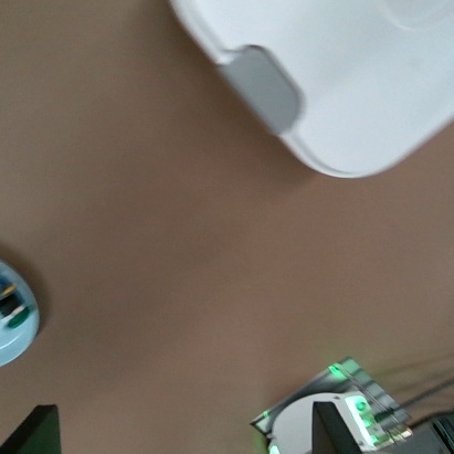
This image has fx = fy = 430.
[INFO] shift to point the gripper at the white lidded box at (379, 61): 4.8 inches to the right, 7.1 inches up
[INFO] camera range to the white lidded box at (379, 61): 11.5 inches
